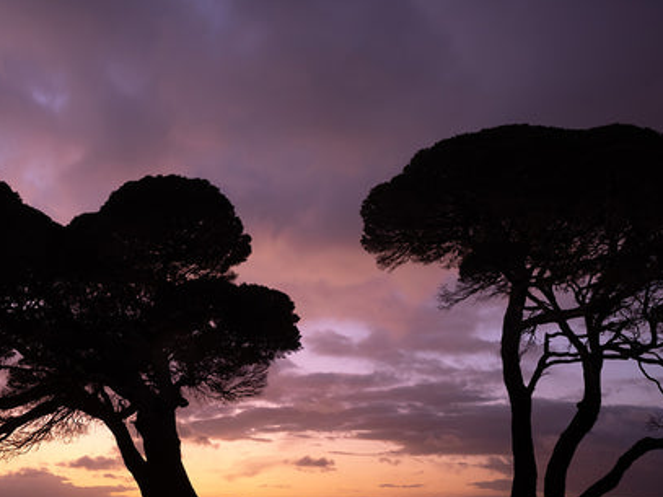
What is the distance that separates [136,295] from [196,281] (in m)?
1.41

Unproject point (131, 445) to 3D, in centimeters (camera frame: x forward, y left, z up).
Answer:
(1397, 440, -432)

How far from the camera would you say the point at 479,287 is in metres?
15.9

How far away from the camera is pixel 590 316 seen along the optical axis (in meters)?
15.2

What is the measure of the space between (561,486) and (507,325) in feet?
11.6

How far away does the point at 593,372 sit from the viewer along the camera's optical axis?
14.8 meters

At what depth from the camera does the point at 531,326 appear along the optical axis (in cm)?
1538

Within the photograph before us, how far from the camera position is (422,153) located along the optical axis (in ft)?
52.0

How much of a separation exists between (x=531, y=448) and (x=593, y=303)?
11.4 ft

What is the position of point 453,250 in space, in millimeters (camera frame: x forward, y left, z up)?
(16353, -2918, -50)

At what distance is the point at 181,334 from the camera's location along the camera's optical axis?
587 inches

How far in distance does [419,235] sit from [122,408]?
26.5ft

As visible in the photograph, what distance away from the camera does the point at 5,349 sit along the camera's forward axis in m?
12.8

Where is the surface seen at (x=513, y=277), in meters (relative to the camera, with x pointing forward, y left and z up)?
(15.22, -4.04, -0.67)

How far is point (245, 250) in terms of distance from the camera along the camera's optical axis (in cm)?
1623

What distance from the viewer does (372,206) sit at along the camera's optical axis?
16.7 meters
